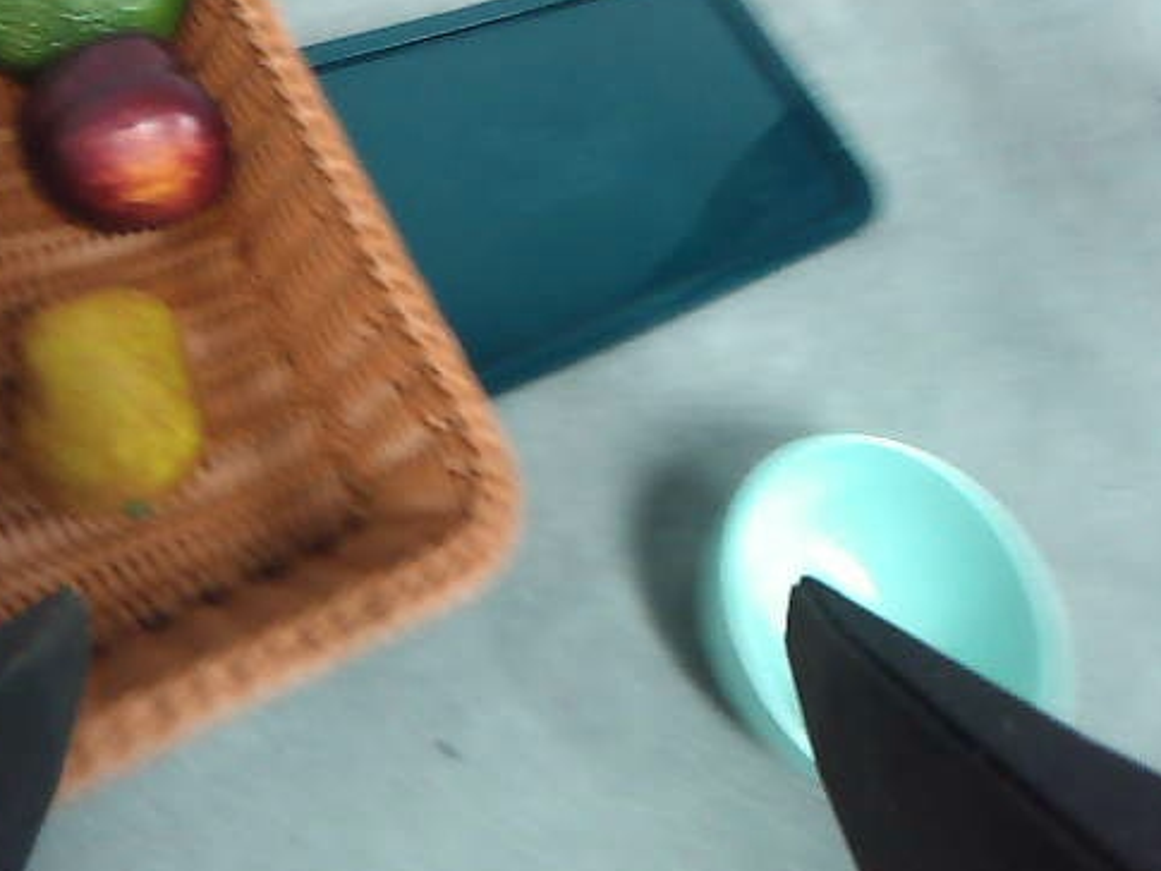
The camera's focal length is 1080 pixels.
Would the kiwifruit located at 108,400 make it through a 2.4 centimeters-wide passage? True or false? false
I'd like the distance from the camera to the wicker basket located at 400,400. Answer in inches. 13.6 inches
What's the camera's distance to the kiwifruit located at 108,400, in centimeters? 30.8 centimeters
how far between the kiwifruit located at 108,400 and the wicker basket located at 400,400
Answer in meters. 0.089 meters
